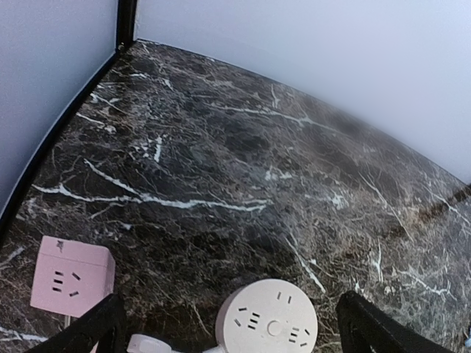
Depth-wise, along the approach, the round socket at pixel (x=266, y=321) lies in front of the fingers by 2.9 inches.
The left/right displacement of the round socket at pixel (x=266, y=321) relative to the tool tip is 1.3 inches to the right.
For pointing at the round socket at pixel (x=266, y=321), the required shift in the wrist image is down.
